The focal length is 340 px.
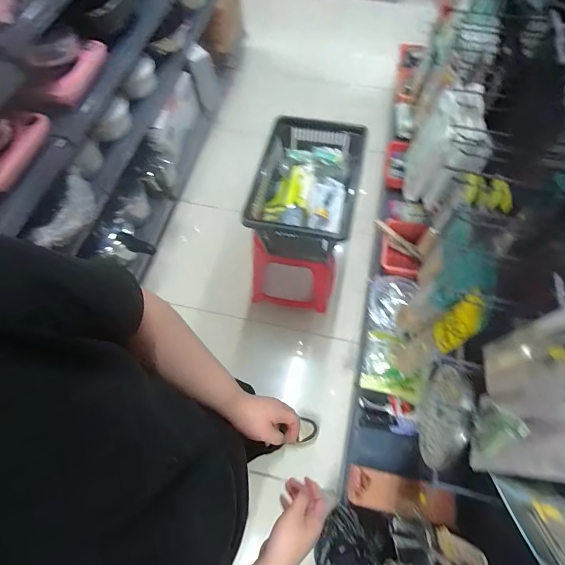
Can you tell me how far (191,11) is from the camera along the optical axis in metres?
1.652

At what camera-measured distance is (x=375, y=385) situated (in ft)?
4.106

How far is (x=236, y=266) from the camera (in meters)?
1.894

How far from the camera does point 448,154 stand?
1.022 m

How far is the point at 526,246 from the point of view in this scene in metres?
1.041

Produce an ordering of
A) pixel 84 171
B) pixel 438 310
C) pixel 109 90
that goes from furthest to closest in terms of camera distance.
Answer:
pixel 109 90 → pixel 84 171 → pixel 438 310

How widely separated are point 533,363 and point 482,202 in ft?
1.534

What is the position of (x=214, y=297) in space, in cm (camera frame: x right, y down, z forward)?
(-37.6, 8.5, 190.4)

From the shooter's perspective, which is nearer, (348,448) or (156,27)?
(348,448)

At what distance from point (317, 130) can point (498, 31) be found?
66.1 cm

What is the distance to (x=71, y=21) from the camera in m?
1.011

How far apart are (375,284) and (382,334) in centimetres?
23.9

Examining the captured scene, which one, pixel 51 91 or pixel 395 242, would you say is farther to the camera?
pixel 395 242

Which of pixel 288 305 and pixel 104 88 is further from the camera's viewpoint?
pixel 288 305

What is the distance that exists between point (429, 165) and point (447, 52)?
619 millimetres

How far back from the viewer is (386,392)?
1.255 metres

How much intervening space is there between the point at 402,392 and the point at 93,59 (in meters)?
1.577

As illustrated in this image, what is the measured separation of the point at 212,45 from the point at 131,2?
972 millimetres

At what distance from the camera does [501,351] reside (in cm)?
58.0

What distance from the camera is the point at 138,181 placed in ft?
4.919

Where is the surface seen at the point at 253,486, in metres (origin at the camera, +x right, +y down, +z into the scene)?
(-0.103, 0.733, 1.240)

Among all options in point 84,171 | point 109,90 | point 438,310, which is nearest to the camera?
point 438,310

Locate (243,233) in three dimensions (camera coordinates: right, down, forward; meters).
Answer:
(-0.213, -0.265, 1.878)
